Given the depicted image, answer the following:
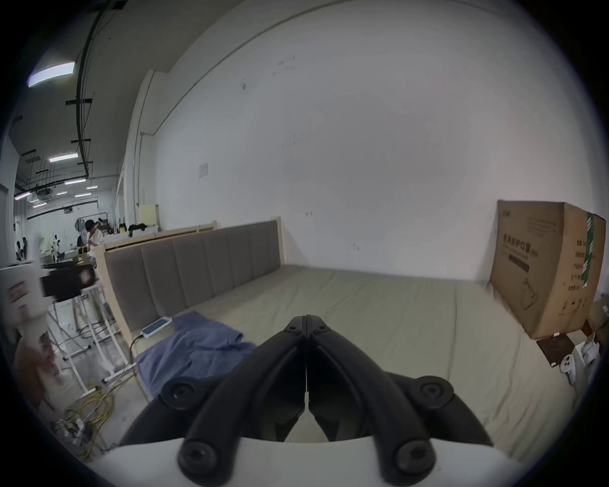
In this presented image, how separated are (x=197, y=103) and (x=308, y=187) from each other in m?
2.38

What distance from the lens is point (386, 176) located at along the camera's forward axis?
3.141 ft

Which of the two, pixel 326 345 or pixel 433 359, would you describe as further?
pixel 433 359

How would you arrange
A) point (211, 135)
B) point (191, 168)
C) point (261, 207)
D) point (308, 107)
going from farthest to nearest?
point (191, 168), point (211, 135), point (261, 207), point (308, 107)

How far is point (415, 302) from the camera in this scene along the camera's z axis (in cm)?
68.3

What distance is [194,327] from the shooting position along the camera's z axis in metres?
0.57

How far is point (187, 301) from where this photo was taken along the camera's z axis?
0.74 metres

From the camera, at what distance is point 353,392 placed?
48 mm

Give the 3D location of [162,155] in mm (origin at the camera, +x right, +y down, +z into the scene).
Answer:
(-2834, -1768, 2582)

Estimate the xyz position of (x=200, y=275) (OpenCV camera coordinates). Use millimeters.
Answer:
(-527, 161, 811)

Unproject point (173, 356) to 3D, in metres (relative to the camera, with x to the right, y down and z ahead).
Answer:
(-0.414, 0.356, 0.392)

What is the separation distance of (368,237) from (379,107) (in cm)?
85.9

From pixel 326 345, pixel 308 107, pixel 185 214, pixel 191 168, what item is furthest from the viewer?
pixel 185 214

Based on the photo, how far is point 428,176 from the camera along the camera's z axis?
830 millimetres

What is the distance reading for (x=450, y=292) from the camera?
0.70 metres

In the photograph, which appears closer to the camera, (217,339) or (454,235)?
(217,339)

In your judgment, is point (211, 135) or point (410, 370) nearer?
point (410, 370)

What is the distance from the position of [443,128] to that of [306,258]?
4.248 feet

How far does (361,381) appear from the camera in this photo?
51mm

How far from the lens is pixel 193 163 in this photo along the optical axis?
6.376 feet

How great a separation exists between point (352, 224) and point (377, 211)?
7.33 inches

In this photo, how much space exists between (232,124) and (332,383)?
205.5 centimetres

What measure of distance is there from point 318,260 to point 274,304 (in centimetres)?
58.3
